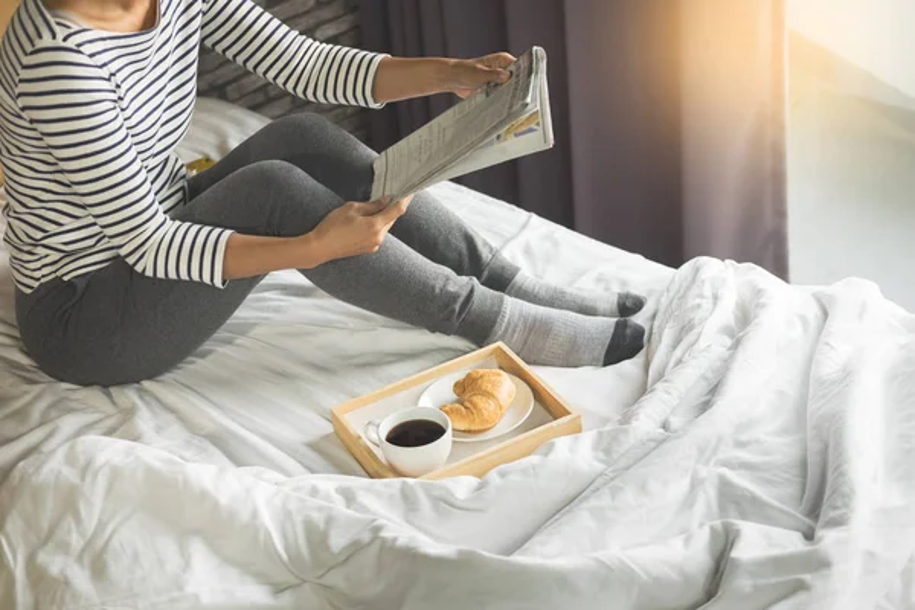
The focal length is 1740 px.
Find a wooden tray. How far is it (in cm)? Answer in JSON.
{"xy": [462, 453], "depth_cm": 271.1}
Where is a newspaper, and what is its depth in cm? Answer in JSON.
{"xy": [473, 133], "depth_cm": 260.3}
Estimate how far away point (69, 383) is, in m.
2.920
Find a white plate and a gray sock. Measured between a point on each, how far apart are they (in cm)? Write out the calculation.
White plate: pixel (499, 429), depth ≈ 274.6 cm
Gray sock: pixel (565, 336), depth ≈ 291.8 cm
Difference in the image plane ≈ 18.4 cm
Depth difference = 291.8 − 274.6 = 17.2 cm
Distance = √(difference in the image plane² + depth difference²) = √(18.4² + 17.2²) = 25.2 cm
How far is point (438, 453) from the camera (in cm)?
262.3
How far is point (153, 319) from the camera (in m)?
2.833
